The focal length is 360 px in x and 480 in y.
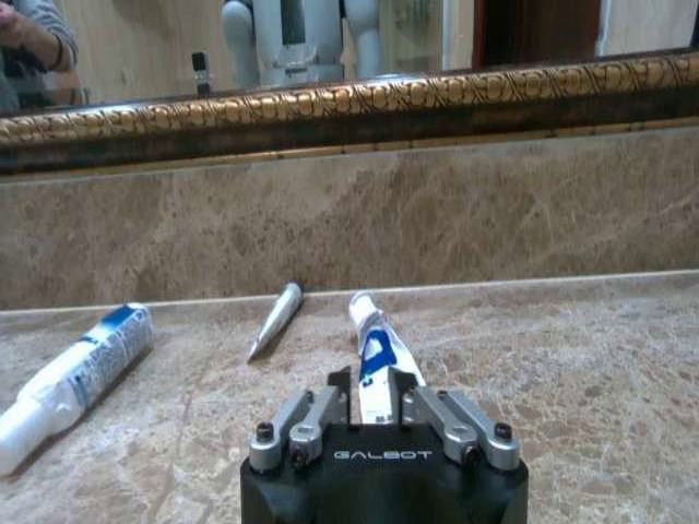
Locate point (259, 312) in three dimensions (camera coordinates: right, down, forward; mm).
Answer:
(-106, 37, 403)

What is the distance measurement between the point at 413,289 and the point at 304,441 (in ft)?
1.026

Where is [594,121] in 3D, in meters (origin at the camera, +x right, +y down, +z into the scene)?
(0.258, -0.119, 0.375)

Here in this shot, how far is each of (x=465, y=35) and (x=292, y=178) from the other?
157.2 cm

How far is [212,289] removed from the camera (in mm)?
437

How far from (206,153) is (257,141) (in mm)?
60

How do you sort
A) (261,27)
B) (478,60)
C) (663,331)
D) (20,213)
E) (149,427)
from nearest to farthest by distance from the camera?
(149,427) < (663,331) < (20,213) < (261,27) < (478,60)

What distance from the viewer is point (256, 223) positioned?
0.416 meters

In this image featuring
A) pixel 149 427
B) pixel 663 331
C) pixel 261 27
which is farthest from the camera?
pixel 261 27

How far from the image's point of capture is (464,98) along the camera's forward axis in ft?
1.192

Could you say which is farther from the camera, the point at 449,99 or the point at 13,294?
the point at 13,294

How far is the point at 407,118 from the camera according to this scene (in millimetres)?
377

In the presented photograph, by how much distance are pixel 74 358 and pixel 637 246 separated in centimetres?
56.4

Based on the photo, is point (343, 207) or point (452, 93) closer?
point (452, 93)

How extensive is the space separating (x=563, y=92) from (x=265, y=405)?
1.199 feet

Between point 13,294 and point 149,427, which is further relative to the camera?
point 13,294

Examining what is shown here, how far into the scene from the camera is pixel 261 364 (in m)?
0.322

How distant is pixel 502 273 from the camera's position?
41.8 centimetres

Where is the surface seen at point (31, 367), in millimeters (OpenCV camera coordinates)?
(-315, 72, 345)

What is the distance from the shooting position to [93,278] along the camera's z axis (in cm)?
43.9

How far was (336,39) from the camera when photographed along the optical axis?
1127 millimetres

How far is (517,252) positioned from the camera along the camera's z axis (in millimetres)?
411

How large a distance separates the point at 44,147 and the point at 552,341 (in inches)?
21.88
